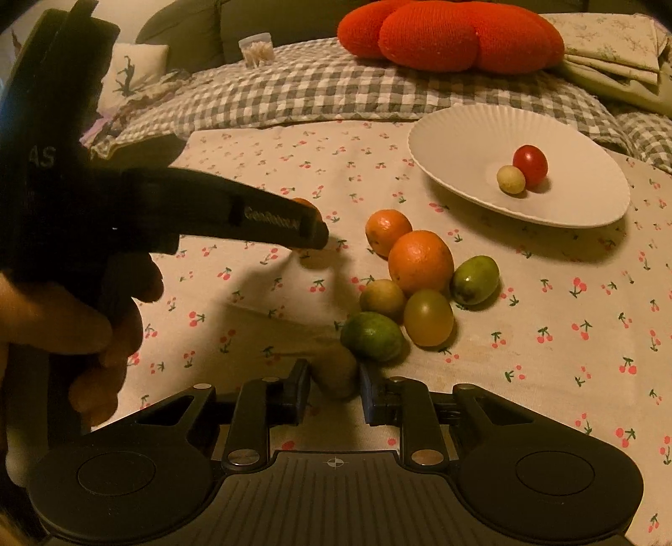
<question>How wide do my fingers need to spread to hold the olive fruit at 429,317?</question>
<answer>0.029 meters or so.</answer>
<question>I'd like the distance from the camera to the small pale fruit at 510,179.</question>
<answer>It's roughly 0.226 meters from the lens.</answer>
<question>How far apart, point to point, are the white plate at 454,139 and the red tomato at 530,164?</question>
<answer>0.083 meters or so.</answer>
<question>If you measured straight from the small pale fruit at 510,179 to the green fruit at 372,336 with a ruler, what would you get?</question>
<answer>Straight line: 0.188 meters.</answer>
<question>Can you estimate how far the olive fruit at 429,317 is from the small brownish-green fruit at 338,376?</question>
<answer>The distance is about 0.065 meters.</answer>
